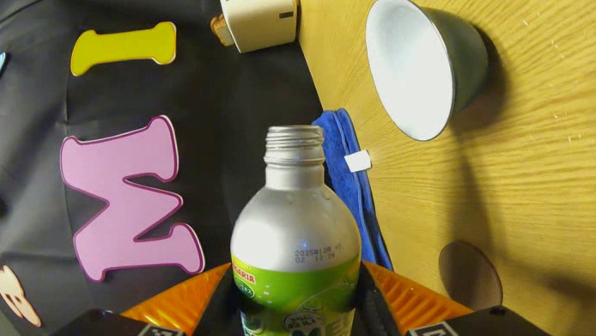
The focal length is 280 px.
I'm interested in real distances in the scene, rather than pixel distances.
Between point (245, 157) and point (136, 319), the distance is 42.1cm.
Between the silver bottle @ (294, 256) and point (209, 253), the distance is 38.3cm.
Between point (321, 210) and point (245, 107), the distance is 44.4cm.
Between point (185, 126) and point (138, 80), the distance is 16.4cm.
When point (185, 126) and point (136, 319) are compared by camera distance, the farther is point (185, 126).
